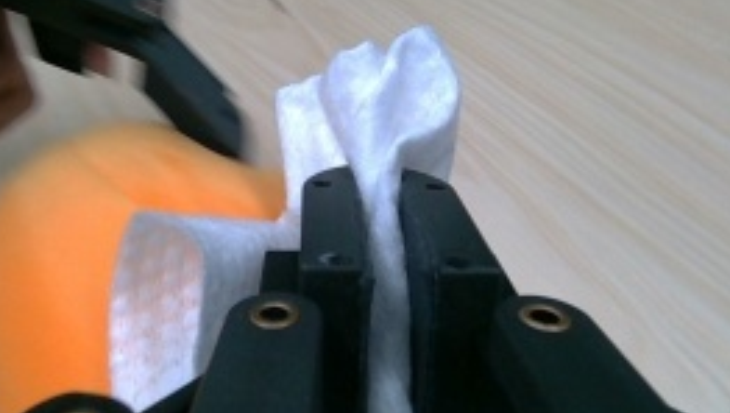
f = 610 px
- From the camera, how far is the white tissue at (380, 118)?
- roughly 4.9 inches
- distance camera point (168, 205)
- roughly 4.4 inches
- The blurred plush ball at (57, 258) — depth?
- roughly 3.8 inches
